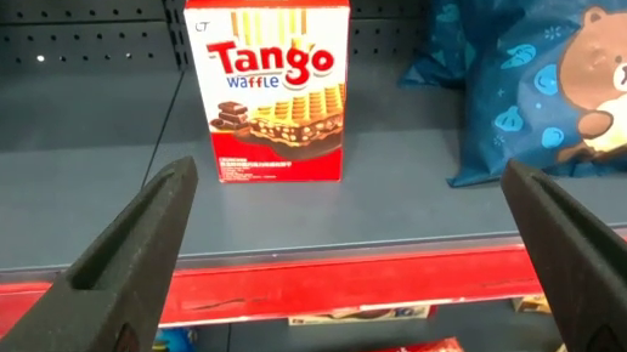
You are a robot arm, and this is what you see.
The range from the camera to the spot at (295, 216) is 11.5 inches.
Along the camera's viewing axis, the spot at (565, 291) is 3.5 inches out.
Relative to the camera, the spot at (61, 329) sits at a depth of 2.6 inches.
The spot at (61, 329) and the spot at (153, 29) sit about 17.6 inches from each other.
